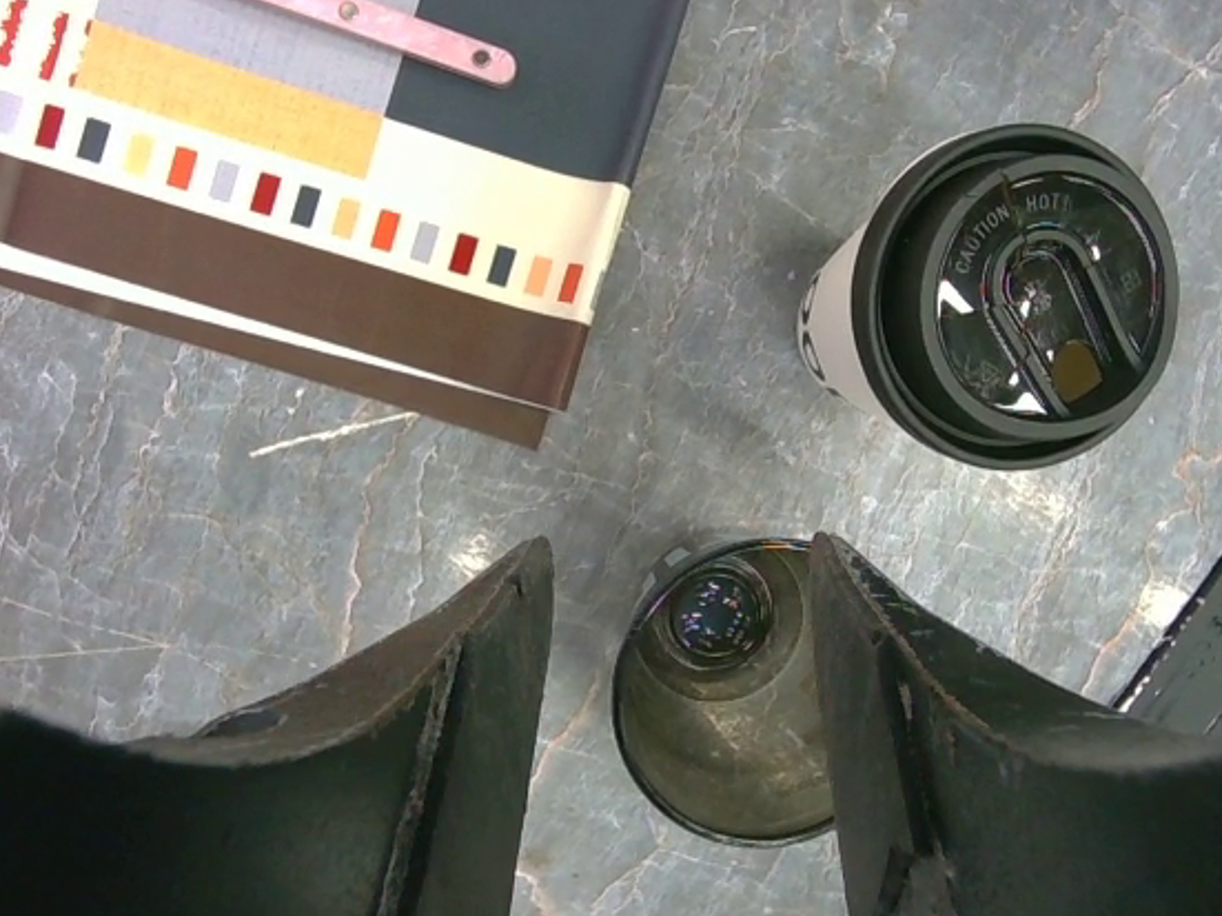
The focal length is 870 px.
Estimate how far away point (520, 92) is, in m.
0.311
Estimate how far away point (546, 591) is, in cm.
14.4
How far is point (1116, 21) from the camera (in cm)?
34.4
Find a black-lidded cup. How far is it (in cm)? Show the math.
Position in the image: (999, 309)
Opposite edges: (884, 198), (1135, 410)
Span in pixels = sqrt((1135 - 884)^2 + (410 - 198)^2) = 329 px
Real span: about 8.2 cm
Depth = focal length * real span / span in pixels = 870 * 8.2 / 329 = 21.7 cm
